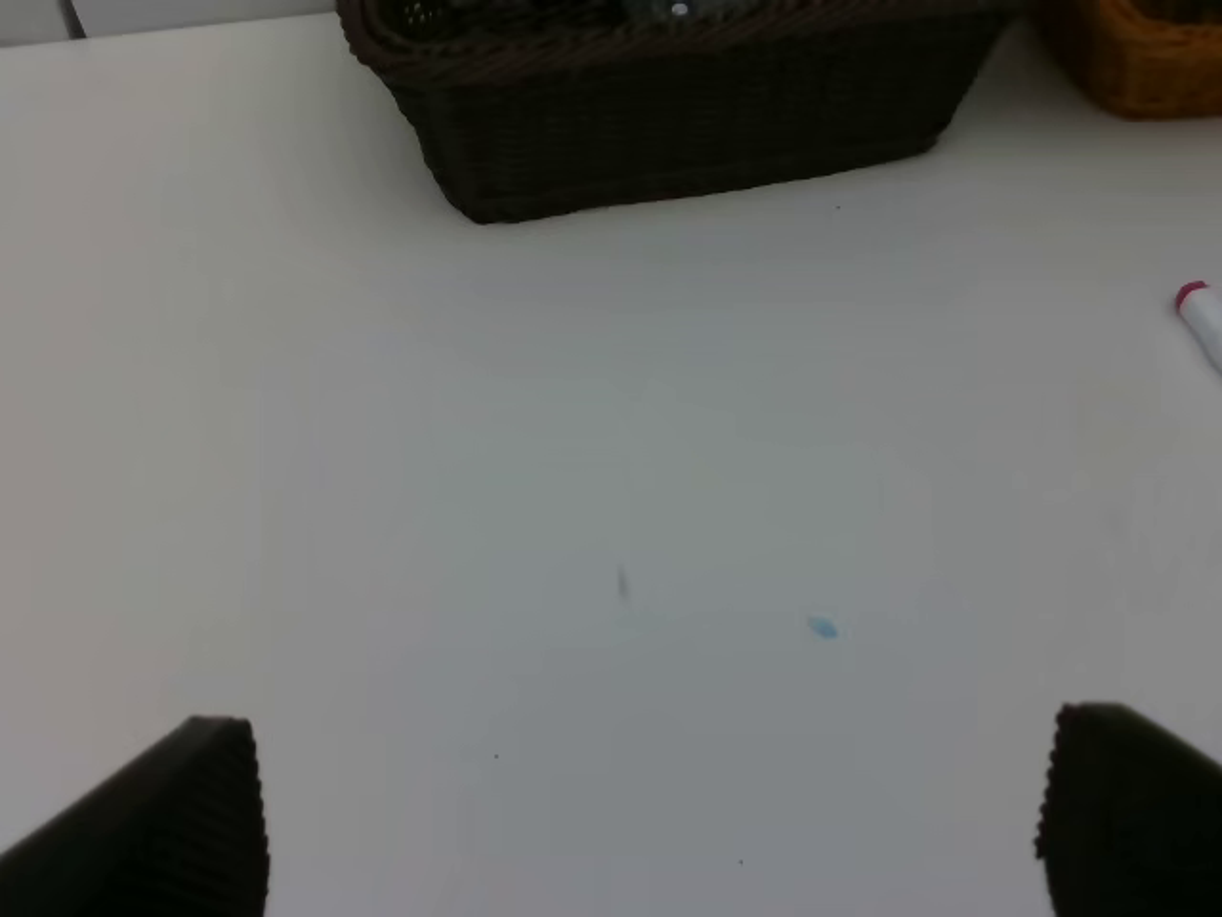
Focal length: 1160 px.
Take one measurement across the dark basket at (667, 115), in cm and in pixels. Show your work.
Physical size ≈ 24.0 cm
Edges: (401, 111), (955, 111)
Size in pixels = 955 - 401 = 554 px
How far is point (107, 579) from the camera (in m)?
0.394
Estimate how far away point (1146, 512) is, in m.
0.416
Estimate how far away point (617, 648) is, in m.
0.380
